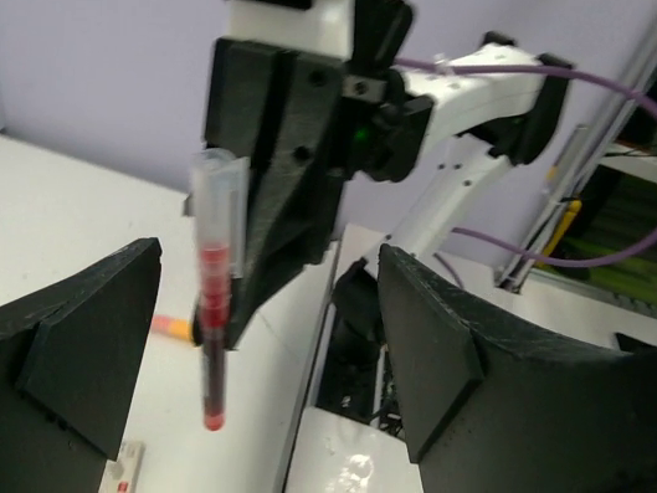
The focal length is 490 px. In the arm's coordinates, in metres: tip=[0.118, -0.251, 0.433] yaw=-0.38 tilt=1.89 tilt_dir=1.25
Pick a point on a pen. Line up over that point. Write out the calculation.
Pen: pixel (217, 173)
Where the gripper would land: below the image
Offset right in the image ~ -0.017 m
Offset up in the image ~ -0.008 m, after correcting for the viewing angle (in raw pixels, the point is above the landing spot)
Image right, in the arm's axes = (cos(yaw), sin(yaw)) = (cos(-0.38), sin(-0.38)) = (0.929, -0.371)
Image up, in the arm's axes = (-sin(yaw), cos(yaw)) = (0.371, 0.929)
Move = offset right * image right + offset up * image up = -0.017 * (0.929, -0.371) + (-0.008) * (0.371, 0.929) = (-0.019, -0.001) m
Target = tip + move = (0.118, -0.251) + (-0.019, -0.001) = (0.099, -0.252) m
Length of the move = sqrt((-0.019)**2 + (-0.001)**2) = 0.019 m
Lined up before the move (within 0.02 m)? 0.019 < 0.02, so yes
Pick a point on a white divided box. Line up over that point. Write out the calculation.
White divided box: pixel (121, 473)
Where the gripper would land: below the image
Offset right in the image ~ -0.078 m
Offset up in the image ~ 0.139 m
Image right, in the arm's axes = (cos(yaw), sin(yaw)) = (cos(-0.38), sin(-0.38)) = (0.929, -0.371)
Image up, in the arm's axes = (-sin(yaw), cos(yaw)) = (0.371, 0.929)
Move = offset right * image right + offset up * image up = -0.078 * (0.929, -0.371) + 0.139 * (0.371, 0.929) = (-0.021, 0.158) m
Target = tip + move = (0.118, -0.251) + (-0.021, 0.158) = (0.097, -0.093) m
Length of the move = sqrt((-0.021)**2 + 0.158**2) = 0.159 m
Lined up before the move (within 0.02 m)? 0.159 >= 0.02, so no
